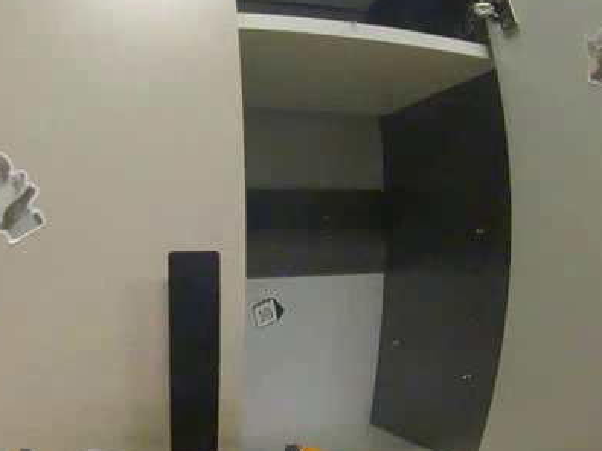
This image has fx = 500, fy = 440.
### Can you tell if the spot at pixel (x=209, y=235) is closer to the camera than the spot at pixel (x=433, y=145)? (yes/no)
yes

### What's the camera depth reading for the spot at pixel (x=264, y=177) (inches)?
Close to 24.0 in.

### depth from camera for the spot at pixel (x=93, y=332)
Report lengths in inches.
It's about 11.1 in away.

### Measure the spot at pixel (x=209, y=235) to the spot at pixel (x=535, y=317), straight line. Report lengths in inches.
My estimate is 10.4 in.

